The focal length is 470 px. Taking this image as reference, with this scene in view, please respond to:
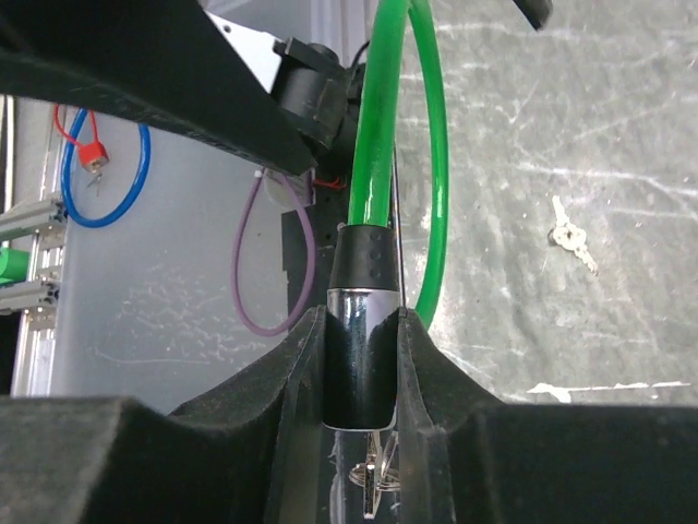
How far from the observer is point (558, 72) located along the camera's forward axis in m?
0.420

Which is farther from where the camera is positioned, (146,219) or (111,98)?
(146,219)

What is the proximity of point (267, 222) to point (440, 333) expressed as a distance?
0.232 meters

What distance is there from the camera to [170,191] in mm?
620

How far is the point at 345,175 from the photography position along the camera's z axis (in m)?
0.486

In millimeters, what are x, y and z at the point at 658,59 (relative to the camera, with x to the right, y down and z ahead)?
(264, -173, 382)

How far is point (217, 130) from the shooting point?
5.94 inches

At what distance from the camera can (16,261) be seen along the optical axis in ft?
2.452

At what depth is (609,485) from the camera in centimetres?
2.9

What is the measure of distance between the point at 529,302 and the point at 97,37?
356 millimetres

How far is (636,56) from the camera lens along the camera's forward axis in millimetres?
391

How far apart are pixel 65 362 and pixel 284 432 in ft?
2.245

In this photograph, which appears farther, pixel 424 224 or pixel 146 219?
pixel 146 219

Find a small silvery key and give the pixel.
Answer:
(374, 480)

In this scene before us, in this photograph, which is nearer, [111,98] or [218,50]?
[111,98]

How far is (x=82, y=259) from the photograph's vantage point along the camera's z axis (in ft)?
2.225

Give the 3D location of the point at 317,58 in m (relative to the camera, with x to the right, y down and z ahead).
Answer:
(-0.024, -0.160, 0.372)

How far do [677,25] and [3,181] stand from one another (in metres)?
2.821
